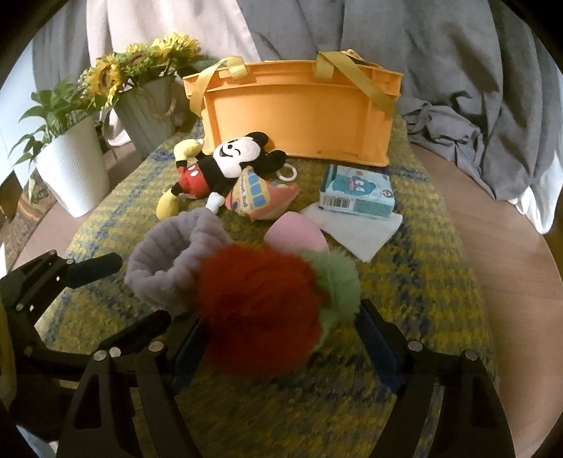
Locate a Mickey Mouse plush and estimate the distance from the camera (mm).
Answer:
(215, 169), 225 mm

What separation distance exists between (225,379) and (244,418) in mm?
29

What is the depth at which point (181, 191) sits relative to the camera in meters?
0.212

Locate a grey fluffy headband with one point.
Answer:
[169, 259]

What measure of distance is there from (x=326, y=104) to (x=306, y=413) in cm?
29.9

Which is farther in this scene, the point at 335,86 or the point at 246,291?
the point at 335,86

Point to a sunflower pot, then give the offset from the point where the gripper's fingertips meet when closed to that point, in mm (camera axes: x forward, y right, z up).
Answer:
(144, 102), offset (149, -264, 298)

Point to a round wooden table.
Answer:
[521,282]

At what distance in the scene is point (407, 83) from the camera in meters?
0.321

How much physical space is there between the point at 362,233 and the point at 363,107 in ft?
0.524

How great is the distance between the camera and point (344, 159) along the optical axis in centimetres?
26.4

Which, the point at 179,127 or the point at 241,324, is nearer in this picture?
the point at 241,324

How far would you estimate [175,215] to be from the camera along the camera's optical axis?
8.37 inches

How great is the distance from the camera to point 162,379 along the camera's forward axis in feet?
0.168

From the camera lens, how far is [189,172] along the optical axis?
218mm

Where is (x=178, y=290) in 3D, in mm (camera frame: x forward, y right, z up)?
(112, -61, -28)

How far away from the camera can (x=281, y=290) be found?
0.309 ft

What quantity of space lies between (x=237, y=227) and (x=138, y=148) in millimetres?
368

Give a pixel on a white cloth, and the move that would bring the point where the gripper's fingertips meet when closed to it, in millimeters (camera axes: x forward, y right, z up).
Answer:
(359, 233), offset (56, 65, 45)

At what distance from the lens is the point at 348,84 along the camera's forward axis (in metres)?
0.190

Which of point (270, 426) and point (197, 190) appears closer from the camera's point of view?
point (270, 426)

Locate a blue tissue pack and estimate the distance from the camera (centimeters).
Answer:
(355, 194), 18.4 centimeters

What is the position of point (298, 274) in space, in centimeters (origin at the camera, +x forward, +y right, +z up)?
(10.0, 0.6, -1.5)
